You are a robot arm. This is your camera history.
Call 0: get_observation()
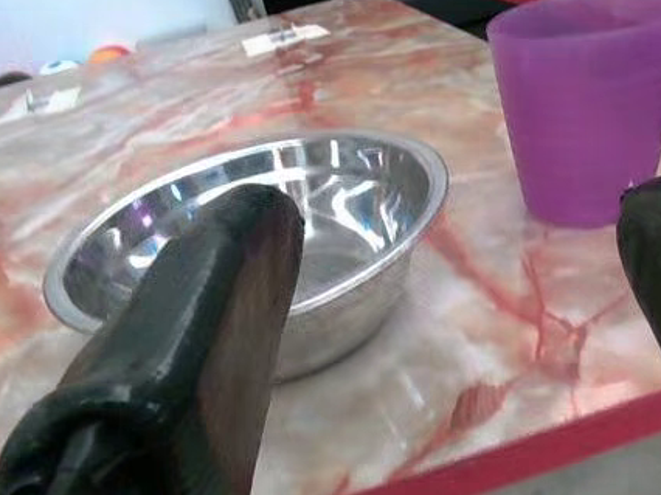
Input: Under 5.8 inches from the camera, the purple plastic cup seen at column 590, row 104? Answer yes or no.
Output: No
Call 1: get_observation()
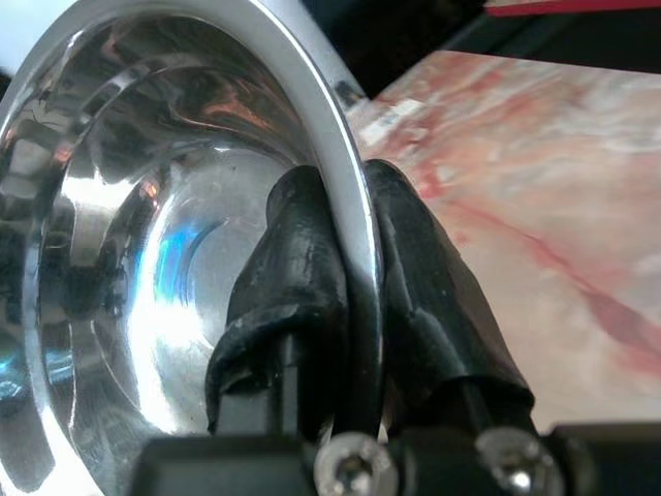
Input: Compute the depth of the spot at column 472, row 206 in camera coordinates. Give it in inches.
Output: 14.4 inches
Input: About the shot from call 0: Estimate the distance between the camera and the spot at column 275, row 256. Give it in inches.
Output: 3.4 inches
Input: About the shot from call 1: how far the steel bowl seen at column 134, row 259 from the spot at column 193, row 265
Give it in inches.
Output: 1.0 inches
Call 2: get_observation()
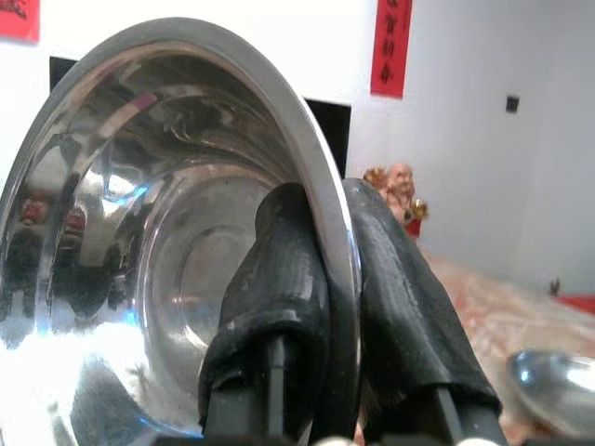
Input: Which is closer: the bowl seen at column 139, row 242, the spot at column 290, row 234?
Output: The spot at column 290, row 234
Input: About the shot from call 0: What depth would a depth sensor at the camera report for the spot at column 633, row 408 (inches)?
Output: 7.6 inches
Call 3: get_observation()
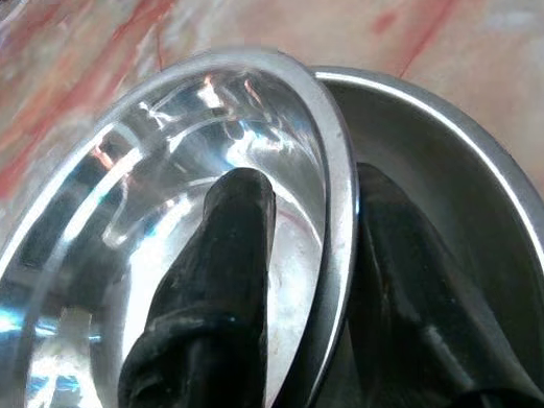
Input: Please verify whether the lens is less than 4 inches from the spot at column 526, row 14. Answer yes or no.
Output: No
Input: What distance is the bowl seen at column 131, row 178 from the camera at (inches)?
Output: 6.6 inches
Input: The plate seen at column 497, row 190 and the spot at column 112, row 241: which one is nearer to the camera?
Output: The plate seen at column 497, row 190
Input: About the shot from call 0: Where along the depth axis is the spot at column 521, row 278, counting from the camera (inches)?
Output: 10.2 inches
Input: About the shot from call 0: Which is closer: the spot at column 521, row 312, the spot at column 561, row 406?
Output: The spot at column 561, row 406
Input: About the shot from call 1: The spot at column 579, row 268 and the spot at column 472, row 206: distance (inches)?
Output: 5.1 inches
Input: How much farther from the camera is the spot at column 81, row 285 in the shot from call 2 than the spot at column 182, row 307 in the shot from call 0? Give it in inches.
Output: 3.3 inches
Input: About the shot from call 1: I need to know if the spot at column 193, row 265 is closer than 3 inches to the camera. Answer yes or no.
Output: No
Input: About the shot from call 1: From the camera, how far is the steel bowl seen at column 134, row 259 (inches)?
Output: 5.7 inches
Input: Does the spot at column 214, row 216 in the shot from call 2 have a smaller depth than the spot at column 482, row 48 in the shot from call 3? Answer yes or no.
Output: Yes
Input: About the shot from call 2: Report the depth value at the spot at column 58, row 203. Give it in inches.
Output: 5.6 inches
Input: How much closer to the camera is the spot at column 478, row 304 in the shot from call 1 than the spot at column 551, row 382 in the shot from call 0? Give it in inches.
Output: 5.6 inches
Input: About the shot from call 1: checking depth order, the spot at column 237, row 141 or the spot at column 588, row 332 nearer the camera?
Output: The spot at column 237, row 141
